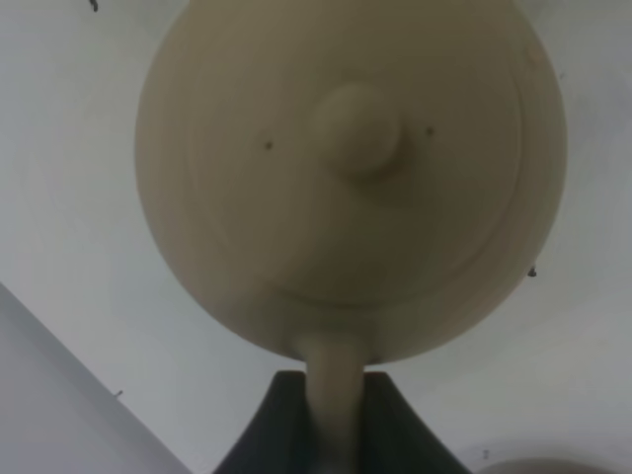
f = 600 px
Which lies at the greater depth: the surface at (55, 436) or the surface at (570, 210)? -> The surface at (55, 436), I'd say.
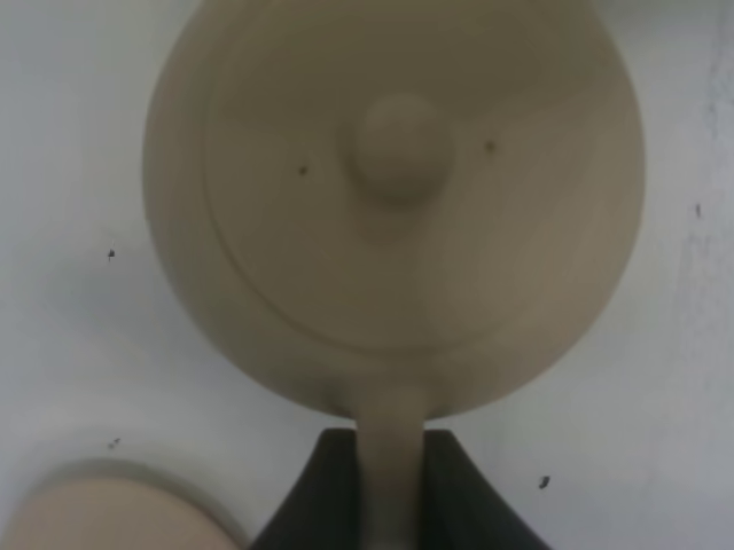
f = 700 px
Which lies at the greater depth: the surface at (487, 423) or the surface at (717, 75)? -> The surface at (487, 423), I'd say.
